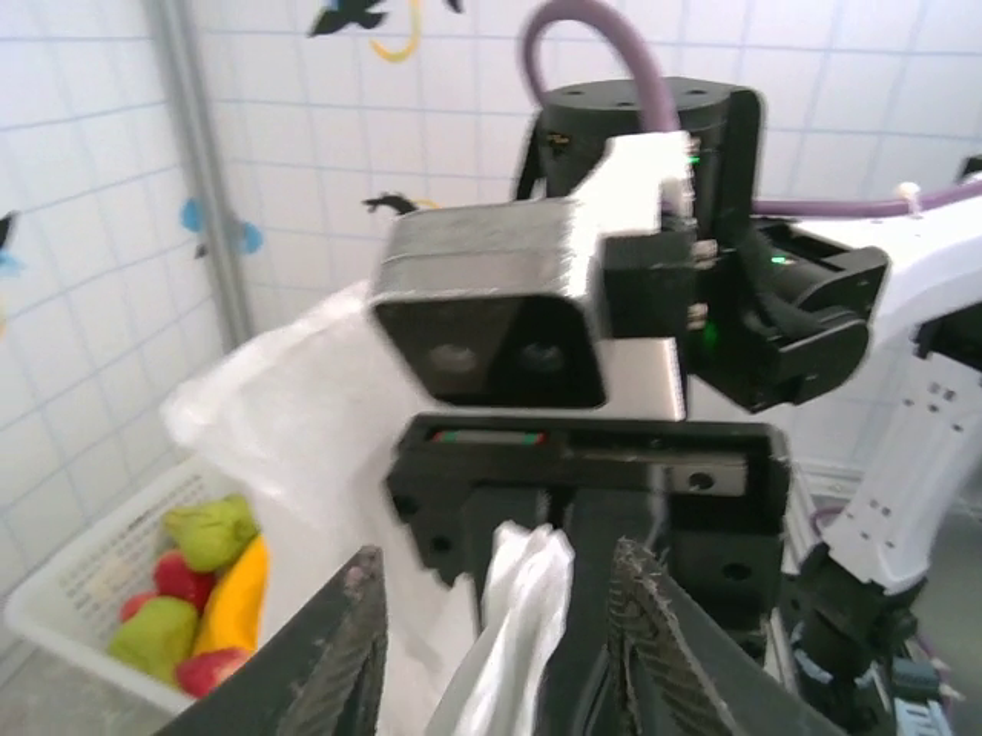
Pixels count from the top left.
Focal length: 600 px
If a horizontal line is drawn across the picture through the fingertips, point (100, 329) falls above it.
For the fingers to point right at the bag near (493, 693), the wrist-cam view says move down.
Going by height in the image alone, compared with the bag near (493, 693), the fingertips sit higher.
